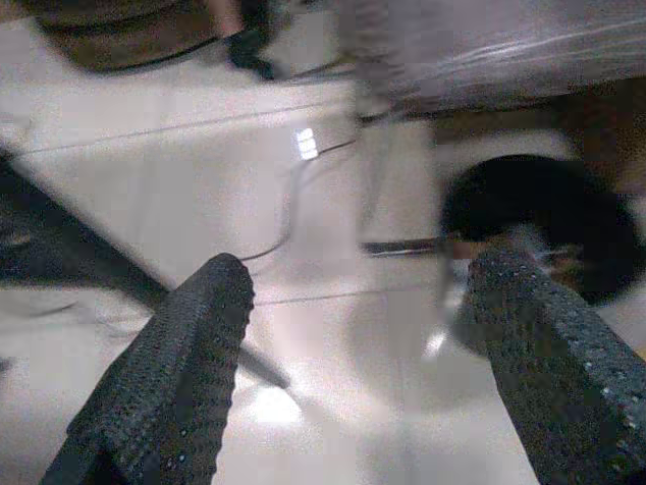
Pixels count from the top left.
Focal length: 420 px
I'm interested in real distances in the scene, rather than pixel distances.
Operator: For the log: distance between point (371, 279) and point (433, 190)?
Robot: About 9.4 inches.
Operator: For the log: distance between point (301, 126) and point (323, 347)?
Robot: About 21.2 inches.
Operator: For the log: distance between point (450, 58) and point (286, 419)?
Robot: About 23.9 inches.
